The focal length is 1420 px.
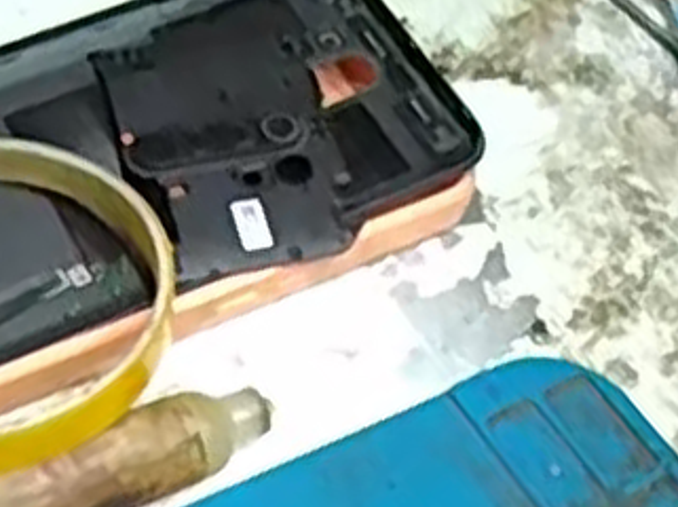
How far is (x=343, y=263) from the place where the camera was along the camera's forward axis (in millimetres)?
315

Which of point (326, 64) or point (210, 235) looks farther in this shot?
point (326, 64)

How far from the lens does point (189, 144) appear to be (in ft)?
1.020

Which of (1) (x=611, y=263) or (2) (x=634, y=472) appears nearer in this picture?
(2) (x=634, y=472)

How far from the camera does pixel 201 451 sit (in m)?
0.266

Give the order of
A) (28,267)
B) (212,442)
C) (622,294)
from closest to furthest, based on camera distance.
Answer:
(212,442), (28,267), (622,294)

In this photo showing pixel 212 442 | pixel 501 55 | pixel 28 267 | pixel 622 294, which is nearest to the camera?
pixel 212 442

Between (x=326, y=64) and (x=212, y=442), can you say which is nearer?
(x=212, y=442)

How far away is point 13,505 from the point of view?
24.8cm

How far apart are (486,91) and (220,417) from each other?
0.132 m

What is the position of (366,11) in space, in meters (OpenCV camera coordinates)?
(0.007, -0.059, 0.349)

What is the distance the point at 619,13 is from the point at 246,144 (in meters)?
0.130

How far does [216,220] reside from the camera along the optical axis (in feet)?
0.991

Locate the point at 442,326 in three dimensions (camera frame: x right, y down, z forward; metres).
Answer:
(0.023, 0.016, 0.313)

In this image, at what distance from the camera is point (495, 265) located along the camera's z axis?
32.7 centimetres

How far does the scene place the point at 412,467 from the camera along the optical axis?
0.285 meters

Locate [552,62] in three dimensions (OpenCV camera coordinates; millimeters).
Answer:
(55, -50, 375)

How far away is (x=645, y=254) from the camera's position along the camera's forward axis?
0.334m

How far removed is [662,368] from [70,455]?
13.3 centimetres

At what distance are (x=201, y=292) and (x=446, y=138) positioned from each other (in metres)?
0.074

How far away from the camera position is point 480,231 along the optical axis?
332 mm

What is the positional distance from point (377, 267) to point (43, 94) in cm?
8.6

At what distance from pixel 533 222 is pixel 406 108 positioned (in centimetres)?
4.0
